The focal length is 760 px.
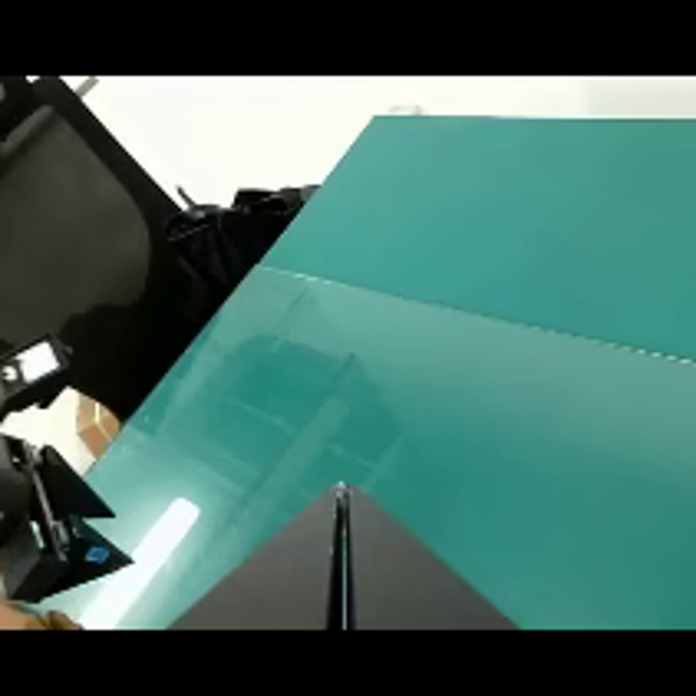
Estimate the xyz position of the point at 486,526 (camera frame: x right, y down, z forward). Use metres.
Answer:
(0.115, 0.148, 0.627)

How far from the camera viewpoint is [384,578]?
11.9cm

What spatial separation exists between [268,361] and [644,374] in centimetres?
41.6

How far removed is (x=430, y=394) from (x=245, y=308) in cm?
32.7

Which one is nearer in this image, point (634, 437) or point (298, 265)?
point (634, 437)

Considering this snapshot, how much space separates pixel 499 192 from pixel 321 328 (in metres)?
0.25

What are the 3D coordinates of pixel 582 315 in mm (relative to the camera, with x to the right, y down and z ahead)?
(215, -30, 715)

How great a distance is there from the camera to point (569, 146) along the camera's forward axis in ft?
2.85

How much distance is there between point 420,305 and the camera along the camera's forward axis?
2.710 ft

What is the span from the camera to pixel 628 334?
678 mm

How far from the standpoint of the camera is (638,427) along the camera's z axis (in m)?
0.62

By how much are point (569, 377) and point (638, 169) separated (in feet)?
0.83

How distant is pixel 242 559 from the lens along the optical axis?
722 millimetres

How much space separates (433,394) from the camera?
0.74 metres

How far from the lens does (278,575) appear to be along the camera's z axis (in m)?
0.12

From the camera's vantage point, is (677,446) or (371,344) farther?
(371,344)

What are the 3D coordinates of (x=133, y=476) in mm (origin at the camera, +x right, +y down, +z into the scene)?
(-252, 151, 869)

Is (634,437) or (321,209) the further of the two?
(321,209)

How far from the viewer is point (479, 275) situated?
31.87 inches

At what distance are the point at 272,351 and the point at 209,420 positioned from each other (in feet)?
0.36

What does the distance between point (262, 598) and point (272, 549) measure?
20mm
